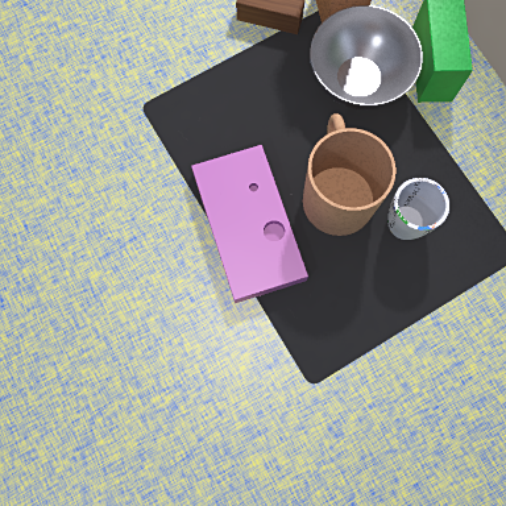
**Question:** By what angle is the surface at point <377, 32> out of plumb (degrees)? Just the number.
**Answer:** 39

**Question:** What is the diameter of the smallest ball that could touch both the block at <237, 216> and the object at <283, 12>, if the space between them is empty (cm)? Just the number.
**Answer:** 15

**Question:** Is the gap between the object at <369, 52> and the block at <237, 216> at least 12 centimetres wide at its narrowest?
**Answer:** Nope.

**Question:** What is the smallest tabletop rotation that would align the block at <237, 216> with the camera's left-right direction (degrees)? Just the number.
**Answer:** 72

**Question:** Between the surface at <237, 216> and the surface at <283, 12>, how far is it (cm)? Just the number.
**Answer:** 23

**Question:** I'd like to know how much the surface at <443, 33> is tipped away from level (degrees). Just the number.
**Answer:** 0

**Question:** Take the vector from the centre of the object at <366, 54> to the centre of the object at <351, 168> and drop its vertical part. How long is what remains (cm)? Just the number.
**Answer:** 15

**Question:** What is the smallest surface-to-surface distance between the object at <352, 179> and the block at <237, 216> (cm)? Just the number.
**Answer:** 2

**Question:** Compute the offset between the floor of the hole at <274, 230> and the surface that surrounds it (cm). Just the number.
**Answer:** 1

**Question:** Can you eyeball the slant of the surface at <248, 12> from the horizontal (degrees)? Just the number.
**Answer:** 89

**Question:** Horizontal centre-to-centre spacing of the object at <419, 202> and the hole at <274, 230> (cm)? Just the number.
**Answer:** 14

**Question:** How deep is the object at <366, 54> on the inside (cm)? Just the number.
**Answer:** 4

